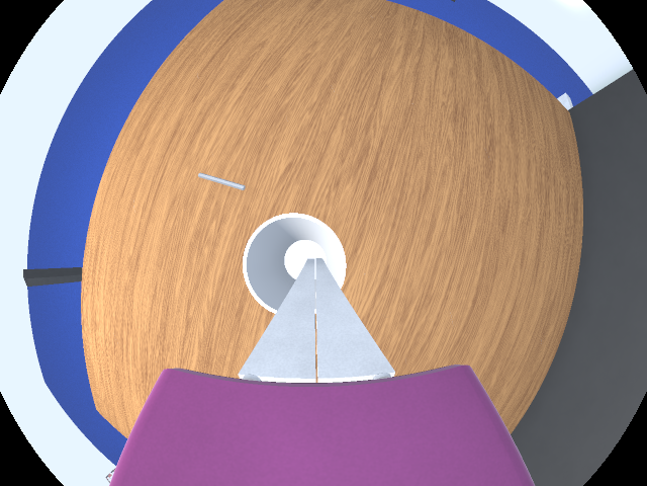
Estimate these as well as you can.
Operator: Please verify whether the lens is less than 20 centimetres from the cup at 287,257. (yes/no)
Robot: No.
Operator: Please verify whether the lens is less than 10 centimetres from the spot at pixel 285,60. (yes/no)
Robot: No.
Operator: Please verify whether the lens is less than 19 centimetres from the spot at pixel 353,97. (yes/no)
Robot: No.
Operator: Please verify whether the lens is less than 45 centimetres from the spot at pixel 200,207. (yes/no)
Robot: Yes.
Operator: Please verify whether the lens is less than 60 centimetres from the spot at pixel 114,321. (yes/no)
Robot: Yes.
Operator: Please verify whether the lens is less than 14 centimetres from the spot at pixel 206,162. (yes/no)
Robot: No.
